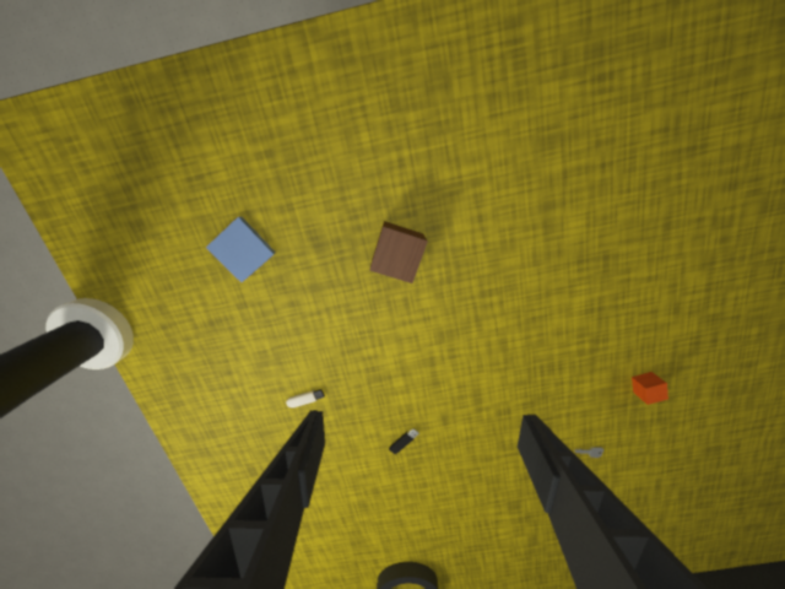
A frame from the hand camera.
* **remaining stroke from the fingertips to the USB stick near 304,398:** 266 millimetres.
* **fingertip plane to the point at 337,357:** 278 millimetres.
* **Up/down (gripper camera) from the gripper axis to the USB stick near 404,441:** Down.
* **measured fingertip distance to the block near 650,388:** 444 millimetres.
